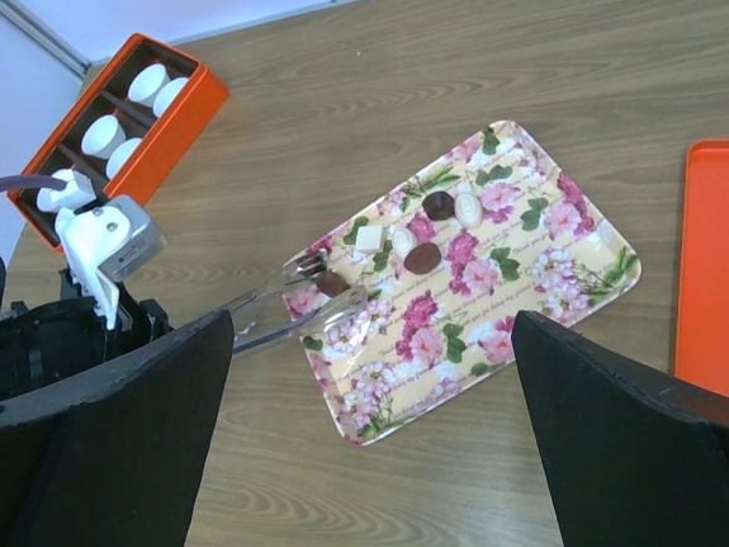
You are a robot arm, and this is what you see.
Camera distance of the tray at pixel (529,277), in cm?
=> ~44.0 centimeters
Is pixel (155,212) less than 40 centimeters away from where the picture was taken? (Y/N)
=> N
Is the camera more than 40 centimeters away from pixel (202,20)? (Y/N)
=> Y
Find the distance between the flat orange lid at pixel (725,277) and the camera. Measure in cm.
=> ~38.0 centimeters
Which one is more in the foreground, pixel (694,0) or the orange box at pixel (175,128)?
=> pixel (694,0)
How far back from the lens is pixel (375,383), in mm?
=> ~462 millimeters
